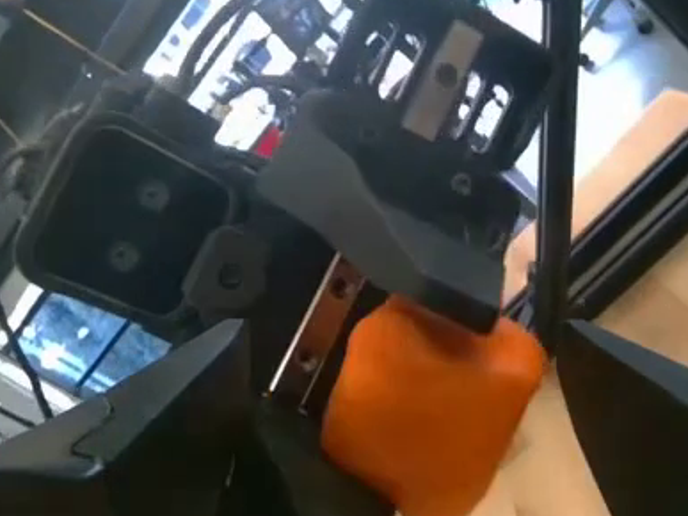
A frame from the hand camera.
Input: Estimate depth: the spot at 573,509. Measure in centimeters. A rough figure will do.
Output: around 36 centimeters
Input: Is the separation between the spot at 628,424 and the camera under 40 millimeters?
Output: nope
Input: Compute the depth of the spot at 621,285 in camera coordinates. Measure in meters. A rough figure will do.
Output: around 0.45 meters
